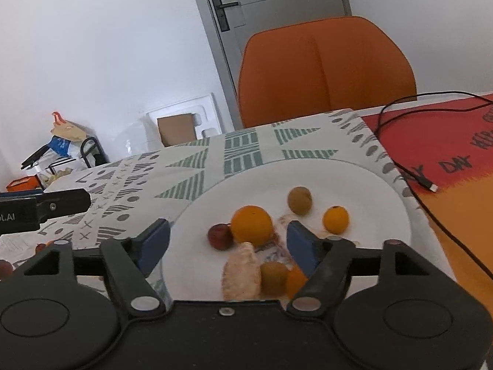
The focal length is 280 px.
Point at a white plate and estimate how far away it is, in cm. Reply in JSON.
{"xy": [366, 195], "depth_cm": 22.2}
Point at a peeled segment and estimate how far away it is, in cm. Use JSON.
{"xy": [242, 271], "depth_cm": 18.0}
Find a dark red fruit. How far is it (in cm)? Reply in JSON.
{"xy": [220, 236], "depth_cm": 24.2}
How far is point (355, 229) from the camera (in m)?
0.211
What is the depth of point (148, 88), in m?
1.678
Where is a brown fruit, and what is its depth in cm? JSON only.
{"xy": [299, 201], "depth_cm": 25.2}
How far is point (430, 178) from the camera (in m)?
0.250
